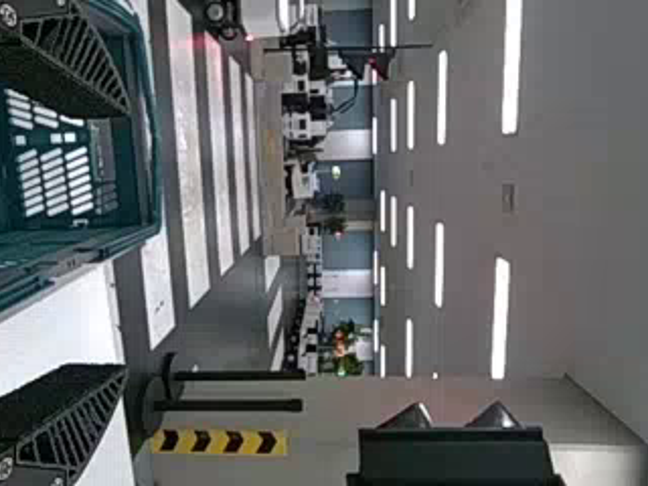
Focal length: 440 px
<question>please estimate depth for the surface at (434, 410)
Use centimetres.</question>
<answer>276.8 centimetres</answer>
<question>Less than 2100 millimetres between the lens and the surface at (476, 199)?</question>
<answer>No</answer>
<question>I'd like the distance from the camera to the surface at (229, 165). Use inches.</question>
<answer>180.7 inches</answer>
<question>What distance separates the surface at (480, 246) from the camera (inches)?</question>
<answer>191.9 inches</answer>
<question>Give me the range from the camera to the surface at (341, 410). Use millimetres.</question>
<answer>2770 millimetres</answer>
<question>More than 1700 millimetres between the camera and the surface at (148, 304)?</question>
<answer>Yes</answer>
